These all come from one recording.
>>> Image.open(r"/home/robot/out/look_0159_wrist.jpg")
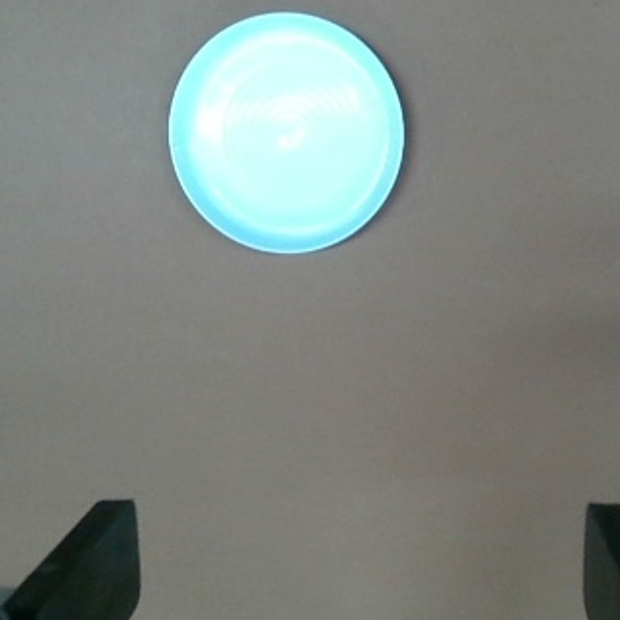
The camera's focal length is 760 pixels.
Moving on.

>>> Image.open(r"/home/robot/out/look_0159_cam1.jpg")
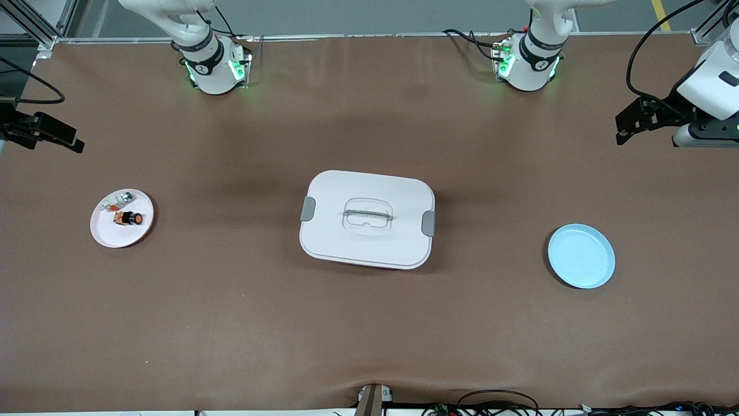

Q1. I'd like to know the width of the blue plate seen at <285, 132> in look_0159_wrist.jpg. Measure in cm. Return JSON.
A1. {"answer_cm": 18.5}

